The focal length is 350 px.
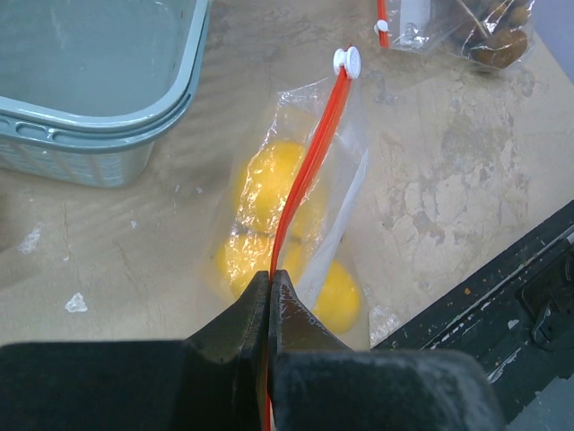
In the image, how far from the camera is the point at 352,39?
1.543 feet

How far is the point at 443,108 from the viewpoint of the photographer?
48.1 centimetres

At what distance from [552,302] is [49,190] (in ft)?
1.880

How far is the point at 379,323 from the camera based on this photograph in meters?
0.376

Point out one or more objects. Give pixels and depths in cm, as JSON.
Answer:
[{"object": "small white slider", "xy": [346, 60], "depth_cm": 17.9}, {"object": "yellow fruits", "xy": [269, 180], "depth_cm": 24.6}]

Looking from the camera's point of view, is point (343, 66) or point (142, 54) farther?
point (142, 54)

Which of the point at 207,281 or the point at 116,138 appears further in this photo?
the point at 207,281

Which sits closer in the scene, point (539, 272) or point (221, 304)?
point (221, 304)

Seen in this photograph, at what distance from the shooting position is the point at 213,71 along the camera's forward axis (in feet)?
1.318

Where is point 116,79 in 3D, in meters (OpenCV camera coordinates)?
(-0.184, -0.146, 0.363)

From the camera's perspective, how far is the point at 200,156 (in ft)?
1.216

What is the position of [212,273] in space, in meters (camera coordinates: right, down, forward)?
(-0.078, 0.054, 0.343)

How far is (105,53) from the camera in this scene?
0.367 metres

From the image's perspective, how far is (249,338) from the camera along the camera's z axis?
0.078 metres

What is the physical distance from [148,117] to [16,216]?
8.12 inches

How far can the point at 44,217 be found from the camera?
31.6 cm

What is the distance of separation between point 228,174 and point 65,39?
21.9cm

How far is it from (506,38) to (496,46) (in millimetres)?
16
